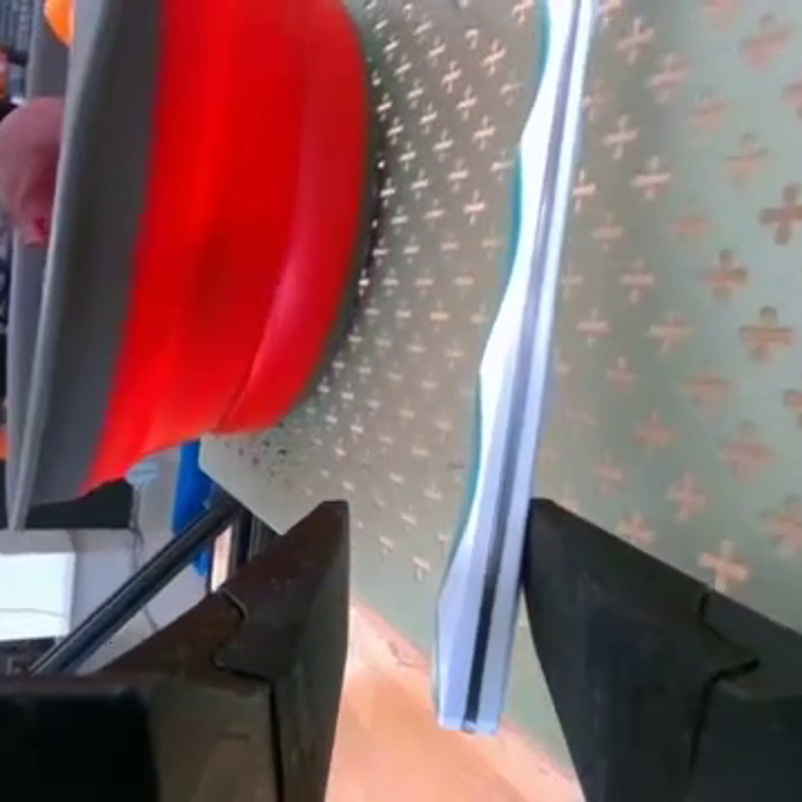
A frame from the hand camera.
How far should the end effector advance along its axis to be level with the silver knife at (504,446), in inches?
0.3 inches
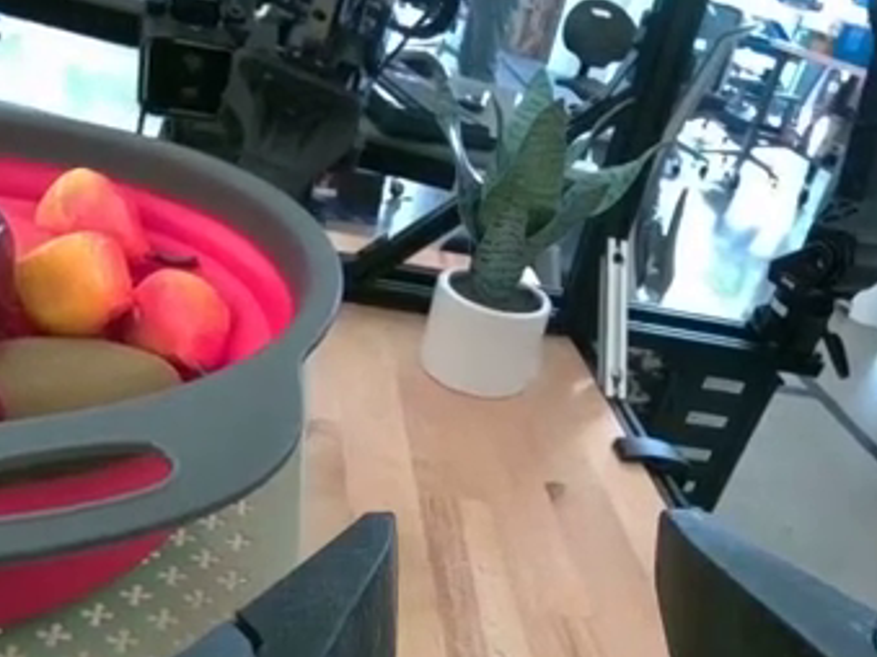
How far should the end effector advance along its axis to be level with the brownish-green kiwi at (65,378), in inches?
3.8 inches
